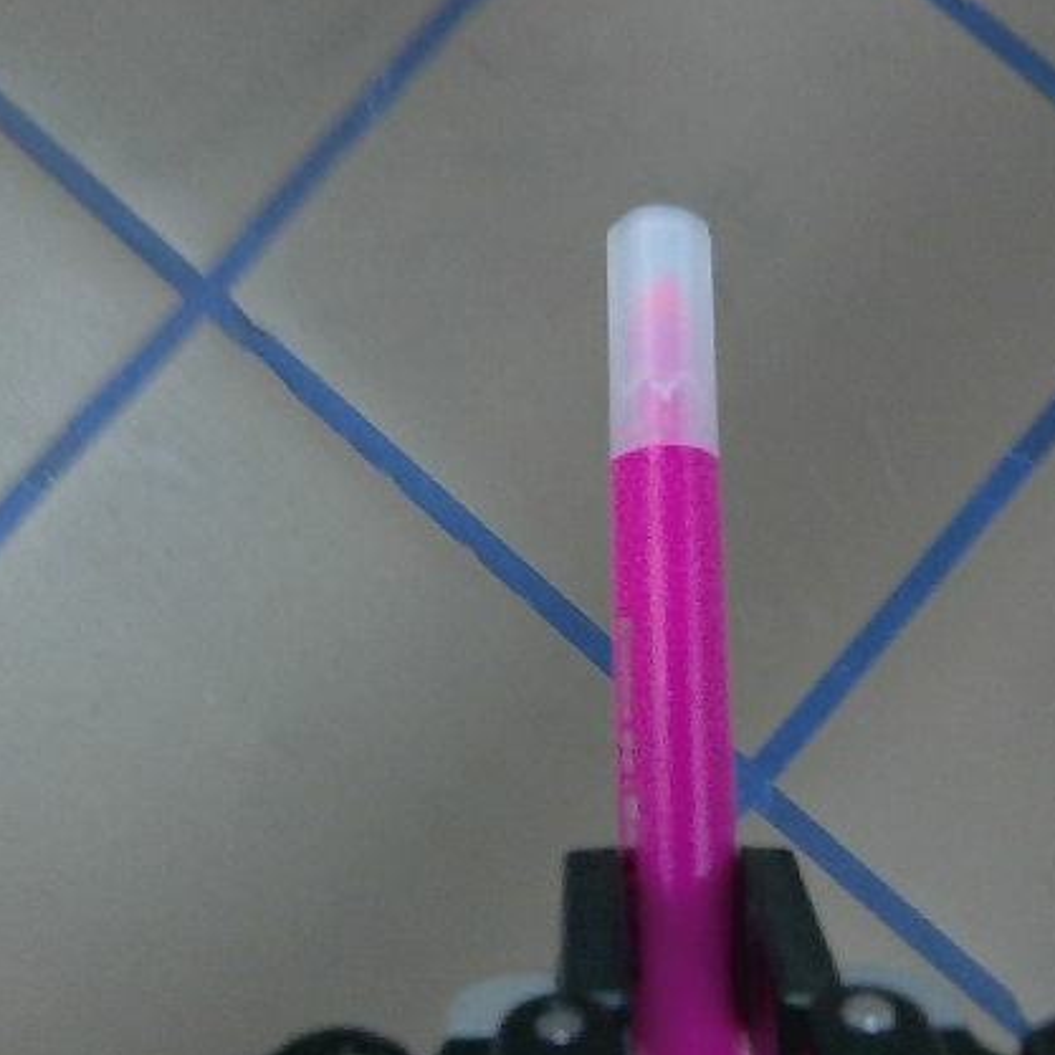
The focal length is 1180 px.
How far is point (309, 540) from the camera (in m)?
0.386
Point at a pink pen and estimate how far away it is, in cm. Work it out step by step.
Position in the image: (679, 841)
Opposite edges: (615, 661), (724, 656)
Size in the image = √((724 − 615)² + (661 − 656)²) = 109 px
True size ≈ 1.5 cm
Distance from the camera = focal length × true size / size in the image = 1180 × 1.5 / 109 = 16.2 cm
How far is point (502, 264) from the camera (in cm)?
39.2
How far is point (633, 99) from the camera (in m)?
0.396
